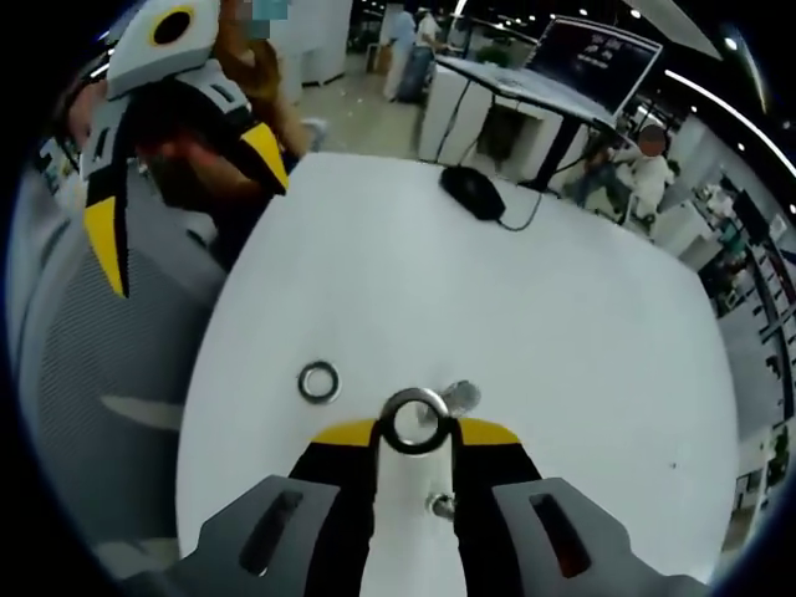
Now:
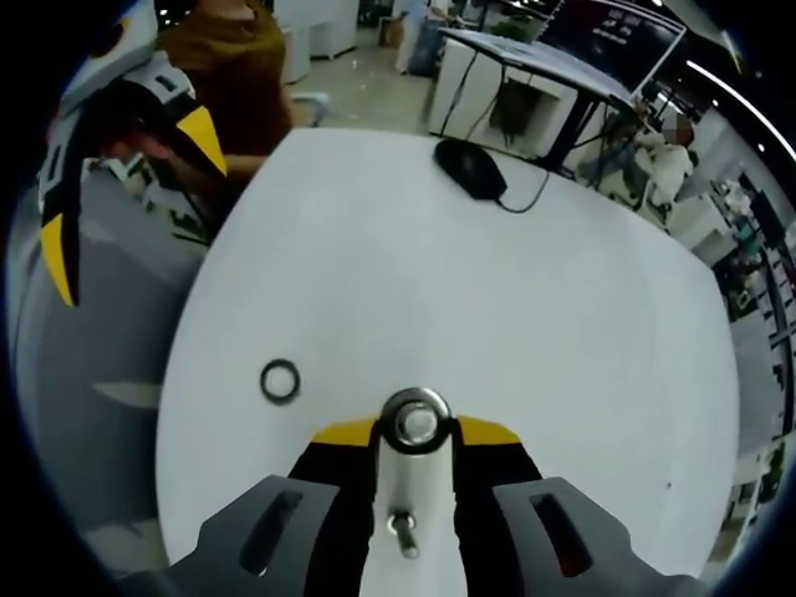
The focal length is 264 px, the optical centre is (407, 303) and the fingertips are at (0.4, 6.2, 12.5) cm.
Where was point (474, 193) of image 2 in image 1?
[477, 214]
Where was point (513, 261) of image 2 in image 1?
[514, 272]
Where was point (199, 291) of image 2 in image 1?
[227, 299]
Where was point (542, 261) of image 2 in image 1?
[540, 272]
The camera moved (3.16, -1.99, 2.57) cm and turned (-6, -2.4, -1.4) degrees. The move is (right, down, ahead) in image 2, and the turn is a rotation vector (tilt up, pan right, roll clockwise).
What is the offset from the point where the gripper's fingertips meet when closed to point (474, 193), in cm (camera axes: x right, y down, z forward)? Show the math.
In image 1: (477, 214)
Lens distortion: small
Corrected for the turn = (477, 214) rotated by (6, 2.4, 1.4) degrees = (495, 183)
Parallax in x = 495 - 474 = 21 px
Pixels from centre = 495 - 407 = 88 px
Depth = (focal length · move right - pixels from centre · move ahead) / parallax = (264 · 3.16 - 88 · 2.57) / 21 = (834.24 - 226.16) / 21 = 608.08 / 21 = 29.0 cm
Right of the camera ≈ 8.0 cm
Down from the camera ≈ -13.3 cm
From the fingertips = (right, down, depth) - fingertips = (8.0, -13.3, 29.0) - (0.4, 6.2, 12.5) = (7.6, -19.5, 16.5) cm
Between the fingers? no
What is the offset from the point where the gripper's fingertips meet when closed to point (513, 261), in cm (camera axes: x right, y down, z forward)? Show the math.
In image 1: (514, 272)
Lens distortion: too large to triangulate
Estimated depth ≈ 25.3 cm
Right of the camera ≈ 10.8 cm
Down from the camera ≈ -4.3 cm
From the fingertips = (right, down, depth) - fingertips = (10.8, -4.3, 25.3) - (0.4, 6.2, 12.5) = (10.4, -10.5, 12.8) cm
Between the fingers? no
